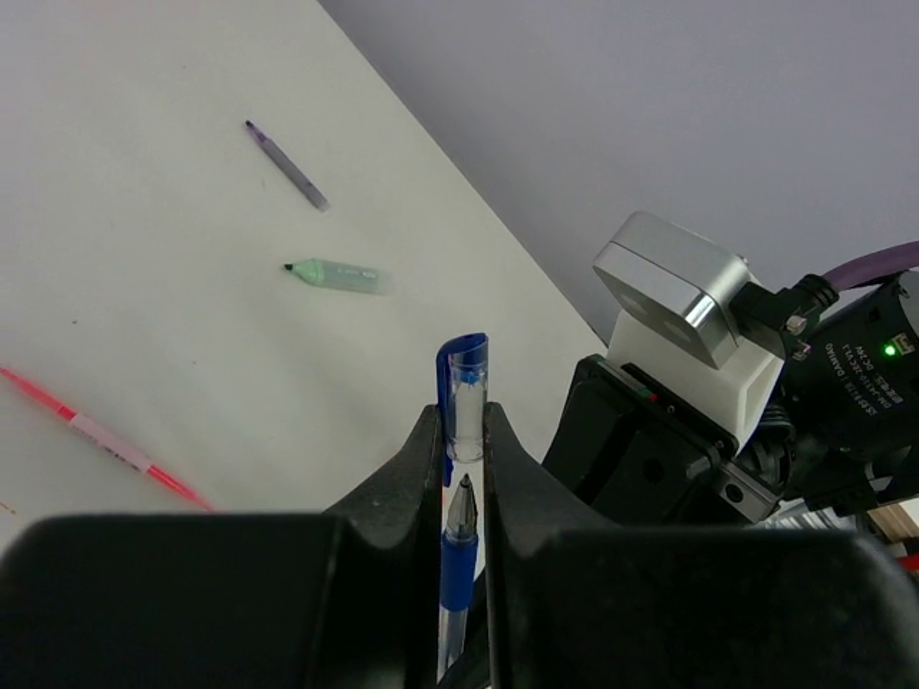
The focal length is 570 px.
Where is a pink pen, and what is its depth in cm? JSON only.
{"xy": [81, 422], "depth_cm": 31.3}
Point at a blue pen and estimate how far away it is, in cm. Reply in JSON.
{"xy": [464, 355], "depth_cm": 13.3}
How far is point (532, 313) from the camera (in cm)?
67.0
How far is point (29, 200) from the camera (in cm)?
35.7
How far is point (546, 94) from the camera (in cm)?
69.2
